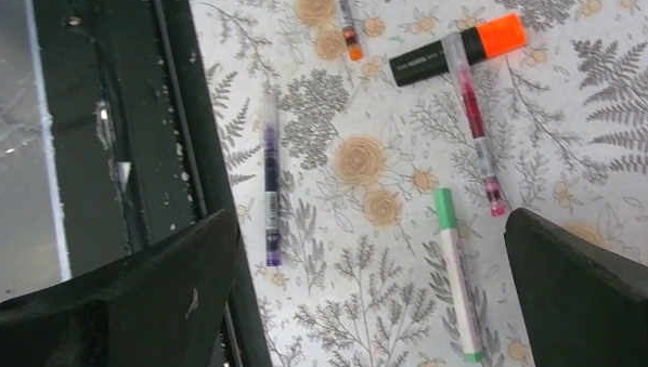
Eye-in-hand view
Which one is closer up, the surface at (x=280, y=29) or the surface at (x=442, y=325)? Answer in a sentence.
Answer:
The closer one is the surface at (x=442, y=325).
i need the depth for the surface at (x=166, y=26)
Measure in millimeters. Tell me briefly.
Answer:
451 mm from the camera.
Let me know the depth of the surface at (x=266, y=157). Measure in millimeters. Answer in a sentence.
Answer:
It's 387 mm away.
What's the camera's distance to the surface at (x=131, y=126)? Measure in millimeters. Answer in a sentence.
Answer:
I'd say 435 mm.
Order the surface at (x=242, y=175) and the surface at (x=522, y=101) by distance to the camera: which is closest? Tell me briefly.
Answer:
Looks like the surface at (x=522, y=101).
Report the point-to-point distance between the surface at (x=166, y=26) and the surface at (x=442, y=325). Measure in millimeters. Answer in a sentence.
Answer:
They're about 362 mm apart.
